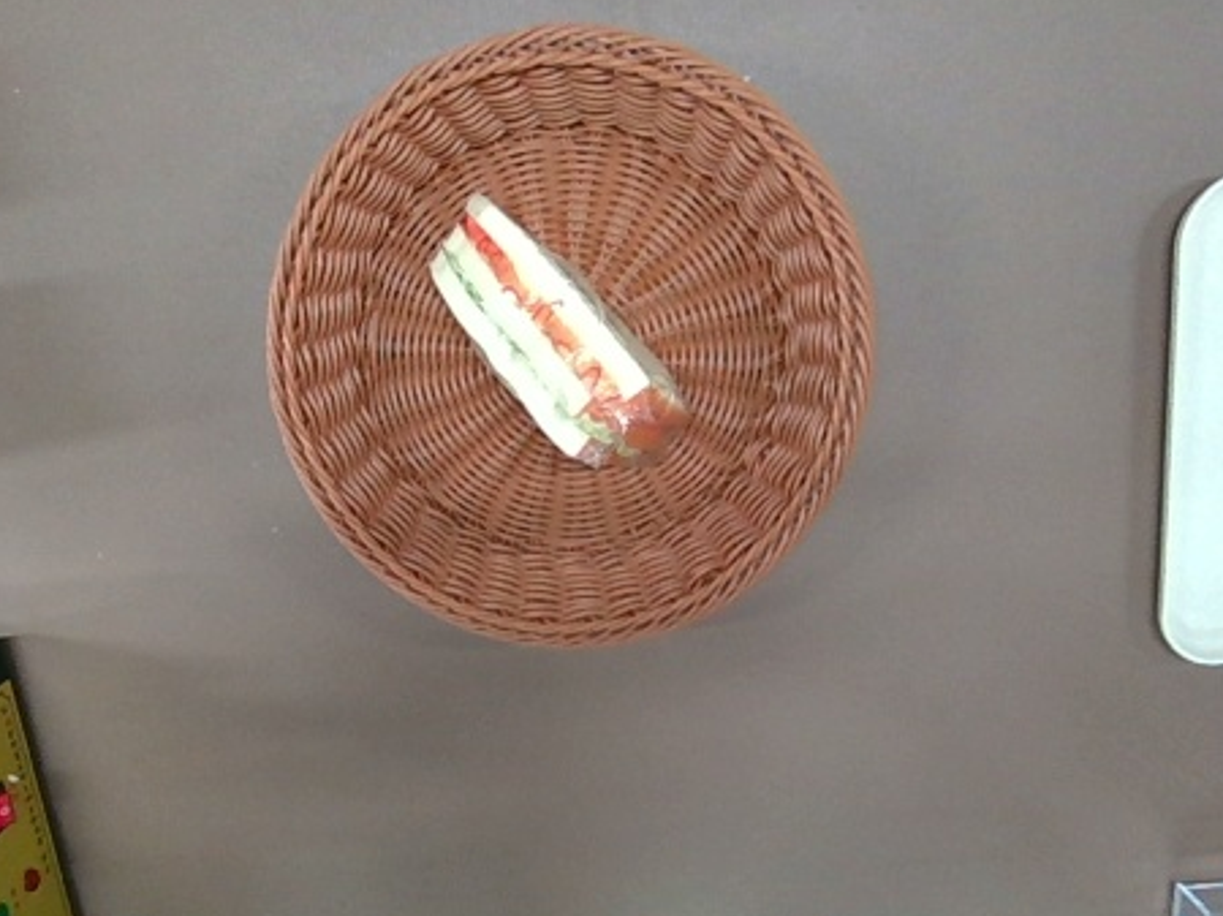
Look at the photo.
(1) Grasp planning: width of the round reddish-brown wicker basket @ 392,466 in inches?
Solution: 11.4
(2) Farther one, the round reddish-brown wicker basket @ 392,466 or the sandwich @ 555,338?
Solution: round reddish-brown wicker basket
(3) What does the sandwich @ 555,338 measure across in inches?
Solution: 2.3
